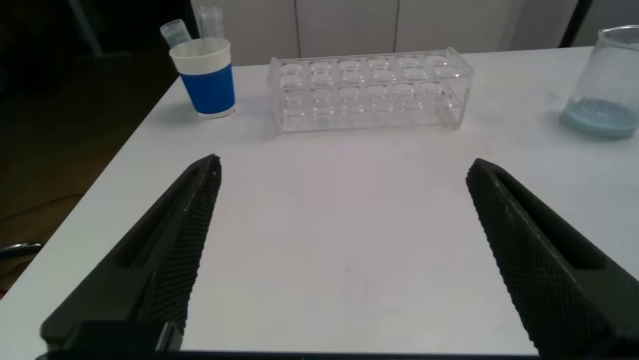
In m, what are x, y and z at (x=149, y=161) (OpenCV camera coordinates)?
(-0.201, -0.021, 0.392)

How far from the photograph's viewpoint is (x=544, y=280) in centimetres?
7.8

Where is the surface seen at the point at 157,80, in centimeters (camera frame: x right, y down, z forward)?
(-123.3, -77.3, 252.6)

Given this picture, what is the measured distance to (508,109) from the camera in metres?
0.431

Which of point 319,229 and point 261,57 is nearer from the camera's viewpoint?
point 319,229

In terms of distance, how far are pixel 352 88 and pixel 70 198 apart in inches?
66.40

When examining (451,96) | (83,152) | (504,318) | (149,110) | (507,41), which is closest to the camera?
(504,318)

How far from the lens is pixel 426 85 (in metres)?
0.382

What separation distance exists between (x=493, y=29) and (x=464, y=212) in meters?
1.022

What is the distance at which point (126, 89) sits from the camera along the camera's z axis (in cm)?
243.1

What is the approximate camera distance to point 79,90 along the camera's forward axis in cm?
246.6

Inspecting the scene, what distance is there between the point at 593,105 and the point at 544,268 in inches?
15.55

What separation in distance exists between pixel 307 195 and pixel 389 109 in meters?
0.160

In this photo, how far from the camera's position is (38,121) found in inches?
84.33

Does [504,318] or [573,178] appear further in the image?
[573,178]

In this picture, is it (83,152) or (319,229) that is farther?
(83,152)

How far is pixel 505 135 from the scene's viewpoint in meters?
0.387

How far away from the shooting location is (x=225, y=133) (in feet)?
1.407

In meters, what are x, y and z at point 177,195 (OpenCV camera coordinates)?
(-0.040, 0.005, 0.095)

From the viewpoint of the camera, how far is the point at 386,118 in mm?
408

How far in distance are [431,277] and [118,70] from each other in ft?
10.520

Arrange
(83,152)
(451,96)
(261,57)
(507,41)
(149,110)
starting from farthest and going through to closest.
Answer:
(149,110)
(83,152)
(261,57)
(507,41)
(451,96)

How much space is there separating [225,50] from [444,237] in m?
0.338
